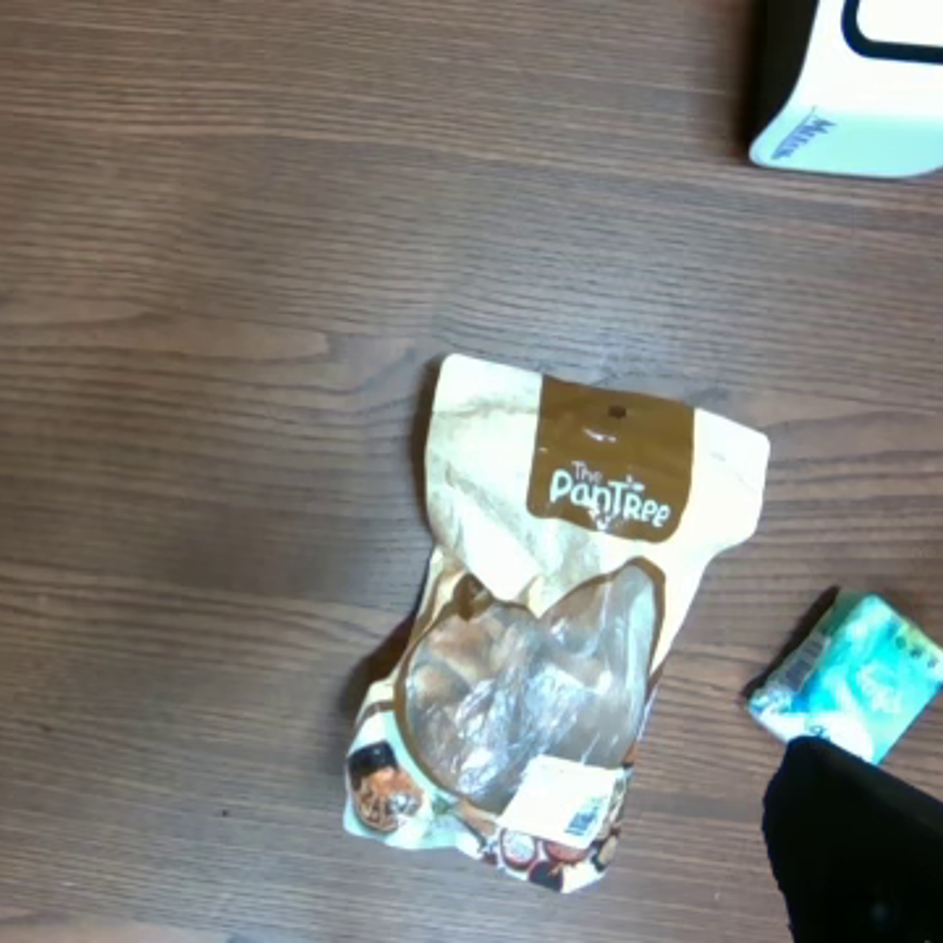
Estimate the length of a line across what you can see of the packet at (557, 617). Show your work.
Real size ≈ 21.2 cm
Edge pixels: (498, 867), (611, 394)
Size in pixels = √((611 - 498)² + (867 - 394)²) = 486 px
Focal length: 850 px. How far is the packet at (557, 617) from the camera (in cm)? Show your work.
Depth = focal length × real size / size in pixels = 850 × 21.2 / 486 = 37.1 cm
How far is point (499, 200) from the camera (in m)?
0.393
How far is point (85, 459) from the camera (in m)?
0.393
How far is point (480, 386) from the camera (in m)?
0.367
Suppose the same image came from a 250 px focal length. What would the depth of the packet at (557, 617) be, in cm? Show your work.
Depth = focal length × real size / size in pixels = 250 × 21.2 / 486 = 10.9 cm
